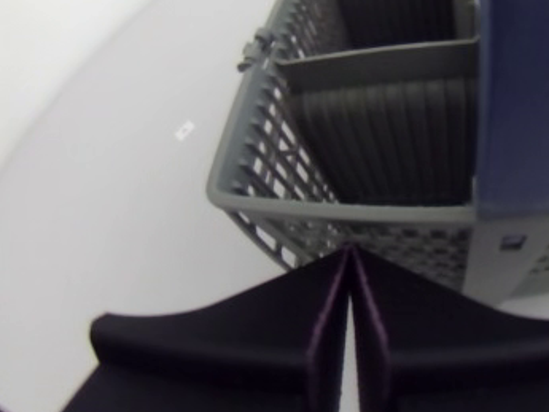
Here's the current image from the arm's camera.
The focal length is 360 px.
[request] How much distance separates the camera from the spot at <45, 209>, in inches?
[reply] 14.8 in.
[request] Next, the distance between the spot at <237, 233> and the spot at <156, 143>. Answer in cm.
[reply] 14.2 cm.
